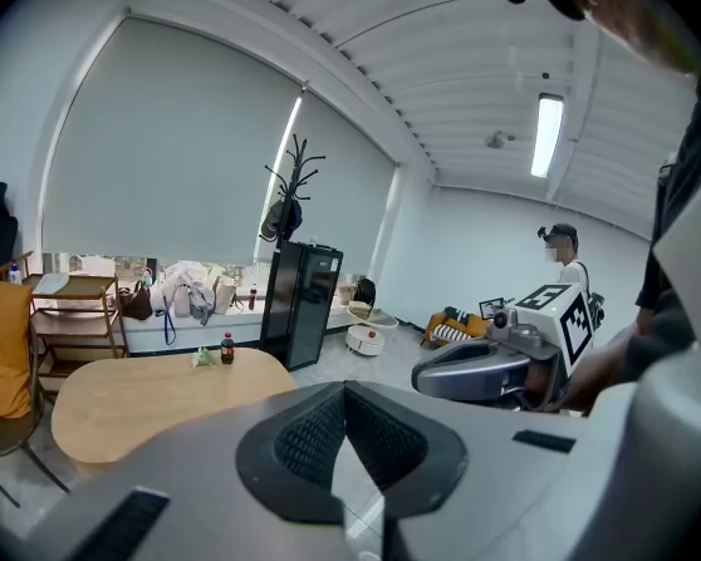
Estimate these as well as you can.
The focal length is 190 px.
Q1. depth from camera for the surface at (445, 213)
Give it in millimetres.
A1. 3096 millimetres

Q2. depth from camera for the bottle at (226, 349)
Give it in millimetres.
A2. 728 millimetres

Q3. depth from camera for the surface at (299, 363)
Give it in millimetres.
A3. 1497 millimetres

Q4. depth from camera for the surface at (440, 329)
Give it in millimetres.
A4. 2531 millimetres

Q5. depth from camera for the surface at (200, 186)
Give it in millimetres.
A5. 1078 millimetres

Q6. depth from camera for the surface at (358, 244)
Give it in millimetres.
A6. 2471 millimetres

